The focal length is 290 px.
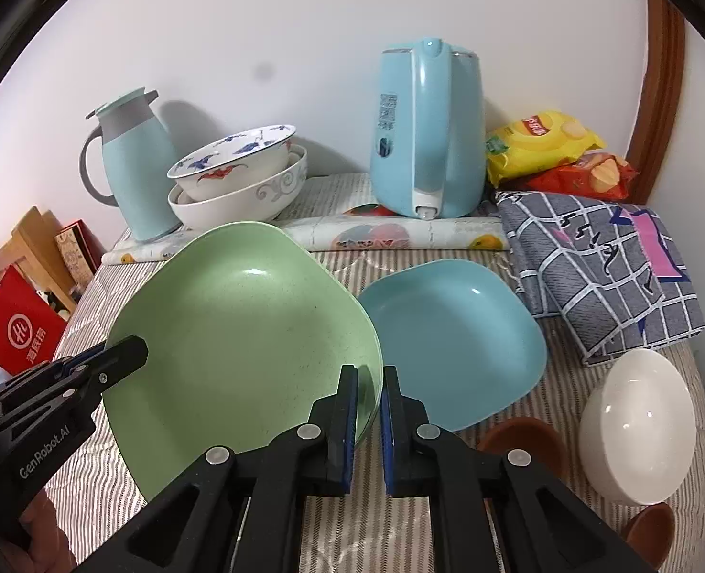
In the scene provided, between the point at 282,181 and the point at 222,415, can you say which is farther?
the point at 282,181

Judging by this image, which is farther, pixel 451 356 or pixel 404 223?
pixel 404 223

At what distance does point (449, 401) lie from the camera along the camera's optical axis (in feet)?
0.64

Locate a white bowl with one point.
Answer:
(637, 418)

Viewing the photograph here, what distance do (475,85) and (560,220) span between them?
16.6 centimetres

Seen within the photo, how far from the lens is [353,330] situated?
5.04 inches

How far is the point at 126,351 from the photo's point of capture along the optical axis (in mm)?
123

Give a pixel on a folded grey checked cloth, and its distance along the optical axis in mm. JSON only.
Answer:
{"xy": [601, 265], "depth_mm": 219}

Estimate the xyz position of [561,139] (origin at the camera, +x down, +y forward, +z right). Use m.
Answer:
(-0.193, 0.271, 0.263)

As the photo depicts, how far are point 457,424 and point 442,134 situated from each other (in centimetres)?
21.8

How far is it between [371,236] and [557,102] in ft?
1.27

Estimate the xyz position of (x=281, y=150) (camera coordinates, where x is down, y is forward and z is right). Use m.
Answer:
(-0.159, 0.312, -0.084)

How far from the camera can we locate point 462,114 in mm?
248

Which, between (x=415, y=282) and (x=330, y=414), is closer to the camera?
(x=330, y=414)

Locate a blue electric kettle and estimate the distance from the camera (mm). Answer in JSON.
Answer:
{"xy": [427, 127], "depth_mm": 206}

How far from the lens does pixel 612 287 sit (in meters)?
0.20

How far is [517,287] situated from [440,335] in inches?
4.02

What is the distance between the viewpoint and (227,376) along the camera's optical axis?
141 mm

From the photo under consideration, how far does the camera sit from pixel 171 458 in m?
0.12

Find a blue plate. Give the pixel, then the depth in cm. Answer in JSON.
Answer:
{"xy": [453, 337], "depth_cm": 23.1}

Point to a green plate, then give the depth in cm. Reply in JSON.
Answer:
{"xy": [238, 332], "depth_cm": 15.1}

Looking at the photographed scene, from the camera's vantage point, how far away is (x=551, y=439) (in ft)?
0.47
